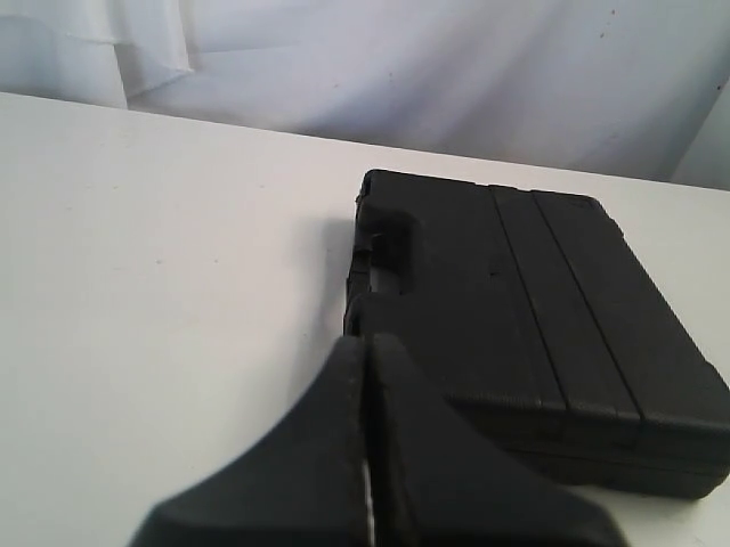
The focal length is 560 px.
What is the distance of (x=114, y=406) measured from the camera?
0.325m

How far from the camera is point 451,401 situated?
0.269m

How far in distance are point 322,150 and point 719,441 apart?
1.578 feet

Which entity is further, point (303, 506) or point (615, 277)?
point (615, 277)

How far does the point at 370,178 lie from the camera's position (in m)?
0.465

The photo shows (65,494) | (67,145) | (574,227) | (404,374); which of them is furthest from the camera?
(67,145)

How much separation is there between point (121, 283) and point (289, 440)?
1.243 ft

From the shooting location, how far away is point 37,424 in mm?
310

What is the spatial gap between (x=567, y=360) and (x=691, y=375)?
69 millimetres

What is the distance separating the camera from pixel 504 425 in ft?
0.912

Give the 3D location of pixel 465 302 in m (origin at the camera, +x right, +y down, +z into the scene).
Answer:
(0.062, 0.033, 0.335)

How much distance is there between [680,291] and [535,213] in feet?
0.534

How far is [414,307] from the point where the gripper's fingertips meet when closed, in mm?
206

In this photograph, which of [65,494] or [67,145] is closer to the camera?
[65,494]

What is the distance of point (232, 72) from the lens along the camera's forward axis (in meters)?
0.710

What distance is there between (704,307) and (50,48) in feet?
2.433

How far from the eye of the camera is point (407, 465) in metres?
0.068

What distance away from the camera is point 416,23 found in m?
0.675

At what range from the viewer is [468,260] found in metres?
0.377

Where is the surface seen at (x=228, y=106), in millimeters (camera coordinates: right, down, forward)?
(-175, -185, 736)

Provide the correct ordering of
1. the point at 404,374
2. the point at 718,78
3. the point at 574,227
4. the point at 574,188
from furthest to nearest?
1. the point at 718,78
2. the point at 574,188
3. the point at 574,227
4. the point at 404,374

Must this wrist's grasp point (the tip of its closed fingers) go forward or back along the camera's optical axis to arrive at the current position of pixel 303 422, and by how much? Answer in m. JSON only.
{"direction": "back", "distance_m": 0.039}

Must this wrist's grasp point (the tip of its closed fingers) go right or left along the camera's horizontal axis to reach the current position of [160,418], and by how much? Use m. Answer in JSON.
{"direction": "left", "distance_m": 0.117}

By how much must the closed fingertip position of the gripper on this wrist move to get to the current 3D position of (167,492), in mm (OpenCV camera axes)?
(-100, 92, 166)

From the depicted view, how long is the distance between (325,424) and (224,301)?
345mm

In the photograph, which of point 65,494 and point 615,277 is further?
point 615,277

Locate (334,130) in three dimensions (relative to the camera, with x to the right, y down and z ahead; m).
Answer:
(-0.038, -0.158, 0.752)
